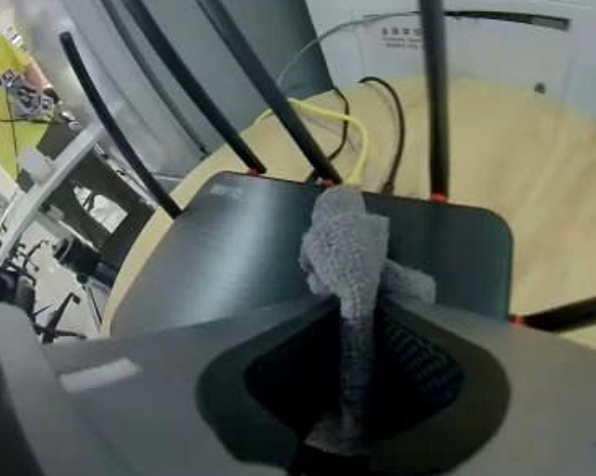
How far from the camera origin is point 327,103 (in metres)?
0.306

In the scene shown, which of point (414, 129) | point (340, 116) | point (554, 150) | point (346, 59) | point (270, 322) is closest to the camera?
point (270, 322)

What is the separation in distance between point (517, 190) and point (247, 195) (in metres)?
0.215

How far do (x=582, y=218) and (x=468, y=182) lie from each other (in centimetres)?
9.4

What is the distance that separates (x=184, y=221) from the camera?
0.706ft

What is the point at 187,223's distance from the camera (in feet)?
0.698

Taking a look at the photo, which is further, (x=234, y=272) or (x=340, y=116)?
(x=340, y=116)

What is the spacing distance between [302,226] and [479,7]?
330 millimetres

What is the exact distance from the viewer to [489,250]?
9.8cm

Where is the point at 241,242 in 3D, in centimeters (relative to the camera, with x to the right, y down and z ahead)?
(-3.9, 0.4, 17.4)

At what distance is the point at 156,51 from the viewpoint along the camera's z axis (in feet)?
0.467

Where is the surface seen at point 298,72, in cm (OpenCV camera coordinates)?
(-1.6, -40.2, 51.9)

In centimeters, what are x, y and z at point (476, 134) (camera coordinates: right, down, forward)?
(17.0, -9.4, 18.0)

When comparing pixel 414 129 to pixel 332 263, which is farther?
pixel 414 129

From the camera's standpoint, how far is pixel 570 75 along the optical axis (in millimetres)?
127

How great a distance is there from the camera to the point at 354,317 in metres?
0.102

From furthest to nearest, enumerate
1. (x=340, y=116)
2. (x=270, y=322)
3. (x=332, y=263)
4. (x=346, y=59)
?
1. (x=346, y=59)
2. (x=340, y=116)
3. (x=332, y=263)
4. (x=270, y=322)

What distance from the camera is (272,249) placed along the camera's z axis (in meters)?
0.160

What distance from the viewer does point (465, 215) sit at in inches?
4.39

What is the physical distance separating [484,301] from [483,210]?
4.9 cm

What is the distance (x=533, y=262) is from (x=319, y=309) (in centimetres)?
14.2

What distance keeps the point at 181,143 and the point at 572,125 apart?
20.32 inches

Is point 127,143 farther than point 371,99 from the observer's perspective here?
No
